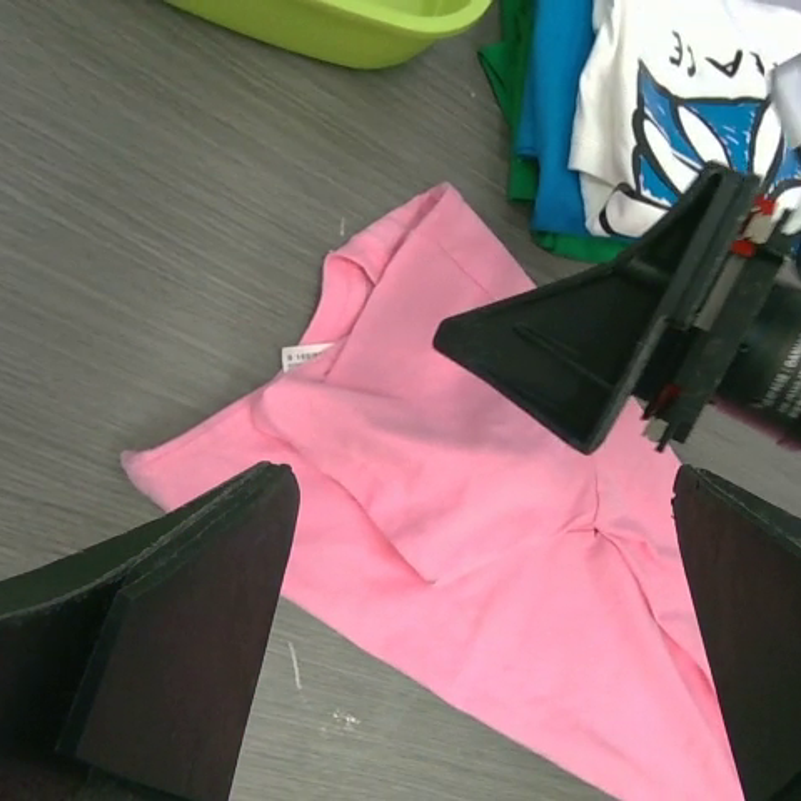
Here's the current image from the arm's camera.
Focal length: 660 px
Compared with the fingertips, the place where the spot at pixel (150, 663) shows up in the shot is lower.
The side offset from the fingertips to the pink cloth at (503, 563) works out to 0.3 in right.
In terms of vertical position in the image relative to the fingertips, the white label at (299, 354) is further up.
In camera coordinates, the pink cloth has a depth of 15.6 in.
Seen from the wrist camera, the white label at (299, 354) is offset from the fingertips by 4.1 in left.
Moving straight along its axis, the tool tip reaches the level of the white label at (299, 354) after 6.5 in.
